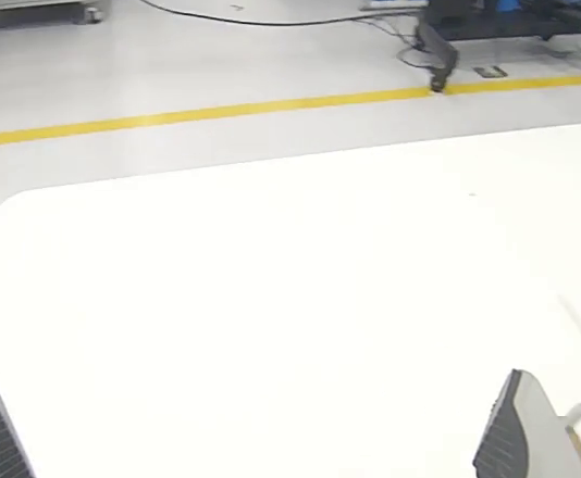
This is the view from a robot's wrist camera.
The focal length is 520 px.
pixel [313, 171] camera distance = 0.519m
farthest of pixel [533, 98] and pixel [149, 214] = Pixel [533, 98]
which nearer pixel [219, 258] vs pixel [202, 353] = Pixel [202, 353]
sensor-to-pixel [93, 228] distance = 0.440m
lens-to-pixel [406, 299] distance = 0.390m
